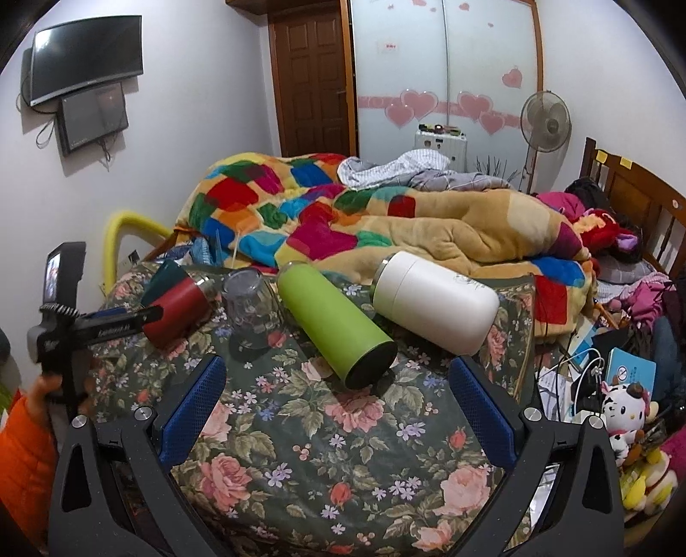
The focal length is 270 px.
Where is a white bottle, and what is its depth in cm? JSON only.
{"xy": [444, 306], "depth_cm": 25.2}
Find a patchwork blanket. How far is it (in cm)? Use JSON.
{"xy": [282, 211], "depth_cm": 83.6}
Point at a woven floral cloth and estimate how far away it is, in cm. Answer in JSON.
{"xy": [299, 465], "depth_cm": 21.0}
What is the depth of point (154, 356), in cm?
31.7
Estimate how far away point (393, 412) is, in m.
0.24
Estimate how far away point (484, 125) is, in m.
1.53
